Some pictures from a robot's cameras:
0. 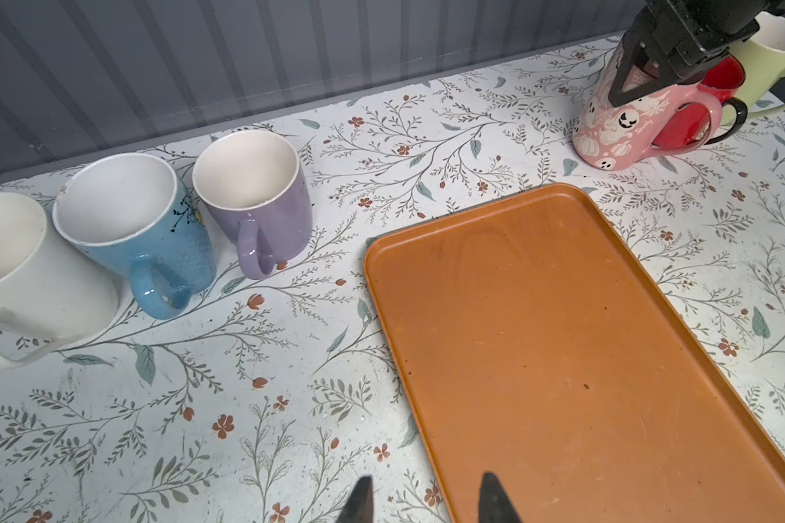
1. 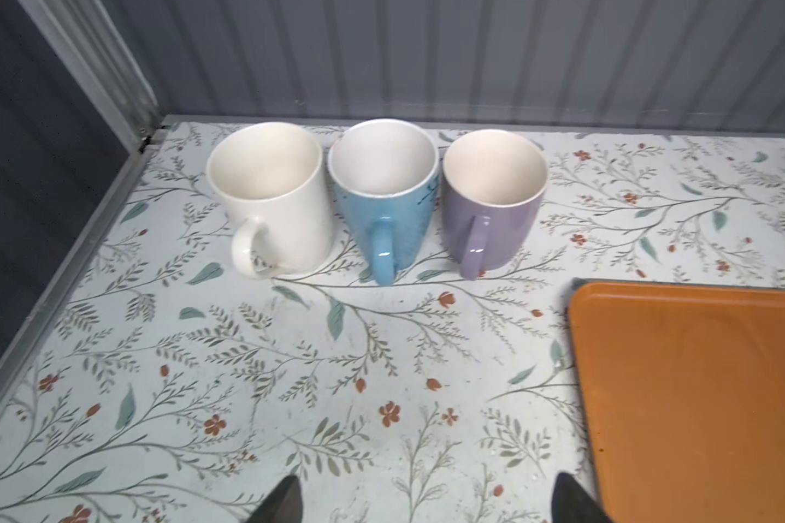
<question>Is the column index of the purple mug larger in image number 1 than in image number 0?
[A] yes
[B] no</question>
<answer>A</answer>
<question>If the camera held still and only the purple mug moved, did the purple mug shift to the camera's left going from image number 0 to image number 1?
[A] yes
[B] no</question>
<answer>B</answer>
